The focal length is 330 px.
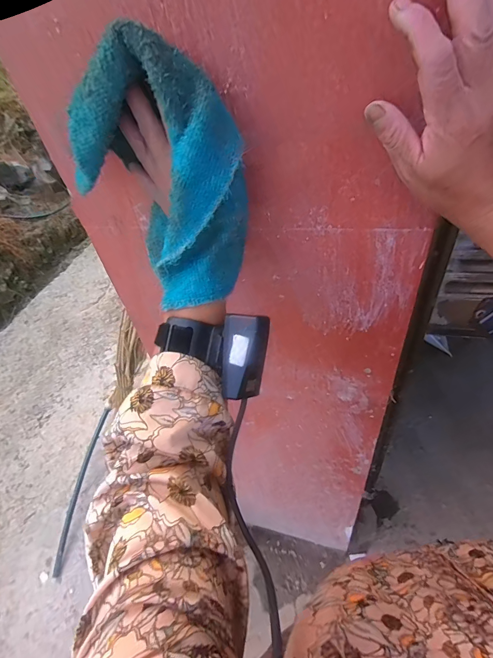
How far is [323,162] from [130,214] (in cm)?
23.1

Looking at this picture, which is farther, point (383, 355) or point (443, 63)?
point (383, 355)

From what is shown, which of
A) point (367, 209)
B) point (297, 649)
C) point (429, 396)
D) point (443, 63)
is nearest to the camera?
point (297, 649)

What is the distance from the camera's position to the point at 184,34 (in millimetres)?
258

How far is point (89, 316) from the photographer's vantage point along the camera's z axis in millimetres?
2368

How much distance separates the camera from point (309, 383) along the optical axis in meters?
0.518

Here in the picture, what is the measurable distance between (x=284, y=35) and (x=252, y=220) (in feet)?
0.492

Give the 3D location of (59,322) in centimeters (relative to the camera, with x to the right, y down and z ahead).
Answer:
(-133.8, -5.0, 237.2)

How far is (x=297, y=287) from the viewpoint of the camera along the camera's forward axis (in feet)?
1.307

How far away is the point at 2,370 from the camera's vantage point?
6.896ft

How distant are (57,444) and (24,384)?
2.037ft

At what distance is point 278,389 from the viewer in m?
0.553

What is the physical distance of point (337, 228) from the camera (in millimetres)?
332

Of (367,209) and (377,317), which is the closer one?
(367,209)

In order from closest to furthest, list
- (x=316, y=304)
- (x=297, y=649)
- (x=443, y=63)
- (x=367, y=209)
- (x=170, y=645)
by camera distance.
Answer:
(x=170, y=645), (x=297, y=649), (x=443, y=63), (x=367, y=209), (x=316, y=304)

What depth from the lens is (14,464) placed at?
153.8cm

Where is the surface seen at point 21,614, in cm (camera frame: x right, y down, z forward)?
(-78.2, 99.3, 115.0)

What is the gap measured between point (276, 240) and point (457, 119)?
18.6 centimetres

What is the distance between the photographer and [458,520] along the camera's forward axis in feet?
3.970

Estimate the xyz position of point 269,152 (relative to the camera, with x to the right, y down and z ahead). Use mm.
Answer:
(21, -160, 298)

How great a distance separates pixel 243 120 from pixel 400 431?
1.518m

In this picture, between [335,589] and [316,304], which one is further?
[316,304]

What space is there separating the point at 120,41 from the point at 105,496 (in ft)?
1.022
